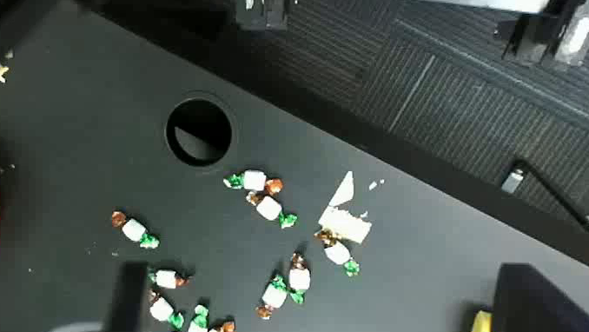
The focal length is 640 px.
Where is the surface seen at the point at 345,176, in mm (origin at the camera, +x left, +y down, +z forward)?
(-51, 12, 673)

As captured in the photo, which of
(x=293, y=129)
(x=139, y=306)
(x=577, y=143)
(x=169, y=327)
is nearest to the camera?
(x=139, y=306)

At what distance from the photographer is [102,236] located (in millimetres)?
713

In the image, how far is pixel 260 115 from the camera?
0.667m

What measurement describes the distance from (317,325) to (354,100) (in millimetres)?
841

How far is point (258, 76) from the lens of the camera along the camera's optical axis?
73.6 cm

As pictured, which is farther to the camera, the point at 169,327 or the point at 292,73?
the point at 292,73

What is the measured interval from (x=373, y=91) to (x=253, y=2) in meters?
0.925

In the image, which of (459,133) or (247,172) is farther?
(459,133)

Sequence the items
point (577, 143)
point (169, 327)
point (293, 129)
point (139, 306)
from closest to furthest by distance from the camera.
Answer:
point (139, 306) → point (293, 129) → point (169, 327) → point (577, 143)

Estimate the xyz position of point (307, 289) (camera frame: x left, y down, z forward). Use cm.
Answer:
(-1.4, 13.7, 70.3)

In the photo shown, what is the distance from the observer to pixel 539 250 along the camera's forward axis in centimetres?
67.4

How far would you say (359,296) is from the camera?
70.0 centimetres

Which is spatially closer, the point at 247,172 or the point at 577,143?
the point at 247,172

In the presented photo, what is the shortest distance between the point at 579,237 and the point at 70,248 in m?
0.579

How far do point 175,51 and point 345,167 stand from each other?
0.215 m

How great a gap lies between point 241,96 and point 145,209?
16.8 centimetres

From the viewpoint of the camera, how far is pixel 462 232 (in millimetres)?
676

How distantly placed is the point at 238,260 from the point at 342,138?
6.90 inches

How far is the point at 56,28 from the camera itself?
26.18 inches

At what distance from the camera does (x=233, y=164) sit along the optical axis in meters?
0.681

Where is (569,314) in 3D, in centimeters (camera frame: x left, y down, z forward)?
(-5.5, 3.0, 13.6)

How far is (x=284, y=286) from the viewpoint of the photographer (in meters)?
0.703
